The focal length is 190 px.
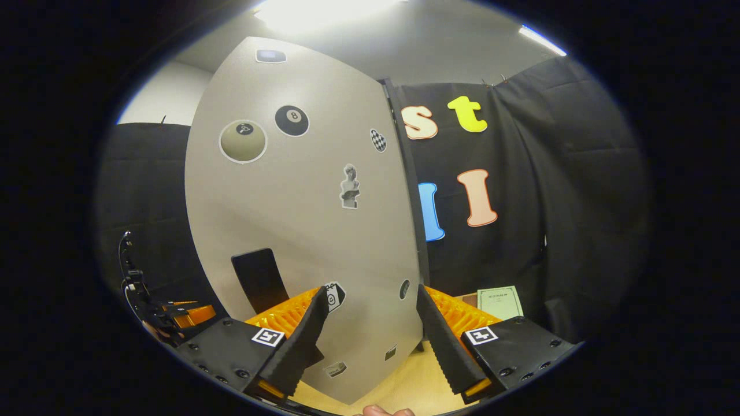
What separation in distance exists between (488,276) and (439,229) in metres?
0.42

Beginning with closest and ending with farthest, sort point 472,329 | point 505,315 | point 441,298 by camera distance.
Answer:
1. point 472,329
2. point 441,298
3. point 505,315

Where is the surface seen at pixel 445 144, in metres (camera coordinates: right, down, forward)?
(0.366, -0.379, 0.792)

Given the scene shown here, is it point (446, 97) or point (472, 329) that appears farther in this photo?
point (446, 97)

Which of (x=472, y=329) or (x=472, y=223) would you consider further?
(x=472, y=223)

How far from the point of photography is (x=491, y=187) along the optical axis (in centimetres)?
75.4

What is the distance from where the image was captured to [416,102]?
80.9cm

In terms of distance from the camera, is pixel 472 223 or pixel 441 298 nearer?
pixel 441 298

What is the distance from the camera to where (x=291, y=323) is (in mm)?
87

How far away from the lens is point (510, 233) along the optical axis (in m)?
0.73

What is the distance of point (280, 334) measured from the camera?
0.222 ft

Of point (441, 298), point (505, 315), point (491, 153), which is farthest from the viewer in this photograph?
point (491, 153)

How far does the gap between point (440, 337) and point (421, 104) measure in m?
1.06

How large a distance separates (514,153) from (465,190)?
38.9cm

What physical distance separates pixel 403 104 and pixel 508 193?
2.474 feet

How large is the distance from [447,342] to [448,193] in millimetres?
811

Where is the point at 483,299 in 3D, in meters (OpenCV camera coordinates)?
(0.435, 0.380, 0.542)

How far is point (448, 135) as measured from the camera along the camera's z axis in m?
0.79

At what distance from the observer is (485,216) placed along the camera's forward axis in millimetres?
765

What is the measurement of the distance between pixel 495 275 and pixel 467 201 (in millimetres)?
479

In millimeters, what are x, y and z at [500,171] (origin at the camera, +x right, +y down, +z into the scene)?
(650, -231, 738)

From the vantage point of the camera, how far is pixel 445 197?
0.80 metres

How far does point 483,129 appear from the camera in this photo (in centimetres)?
75.2
